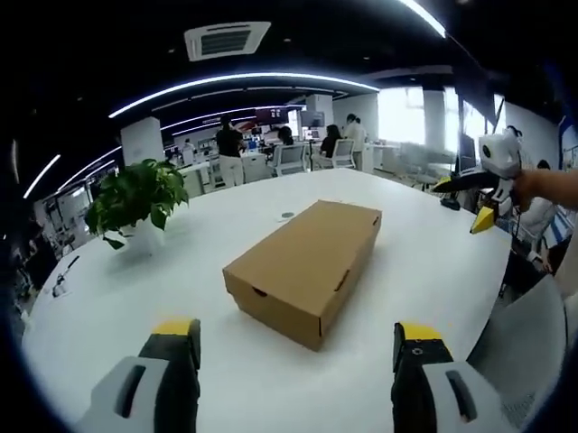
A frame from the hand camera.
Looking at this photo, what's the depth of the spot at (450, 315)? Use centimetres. about 22.8 centimetres
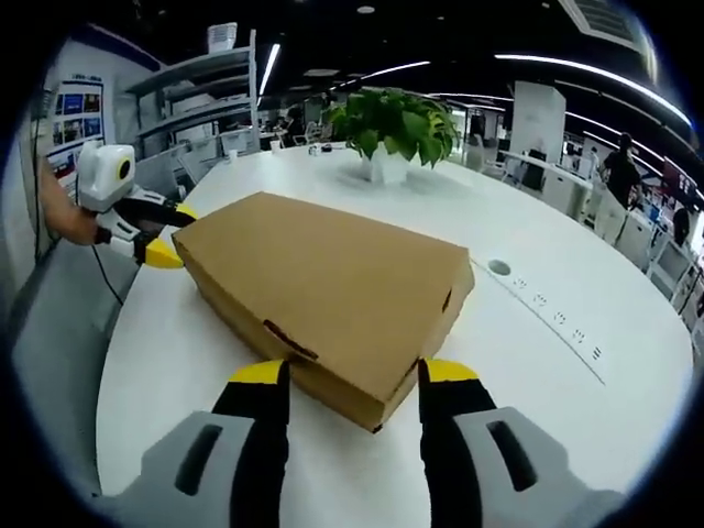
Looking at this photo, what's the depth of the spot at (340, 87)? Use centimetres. about 536.6 centimetres
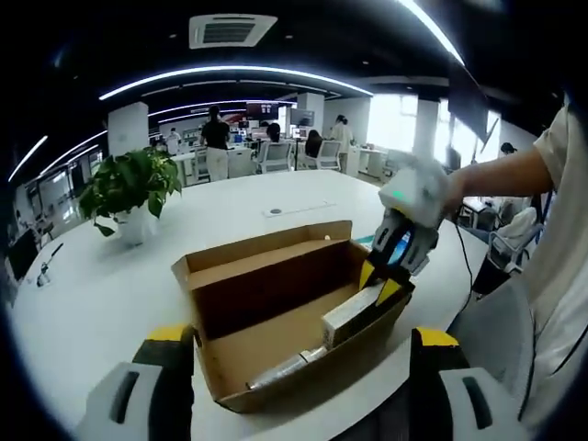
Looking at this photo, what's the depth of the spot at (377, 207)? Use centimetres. about 75.7 centimetres
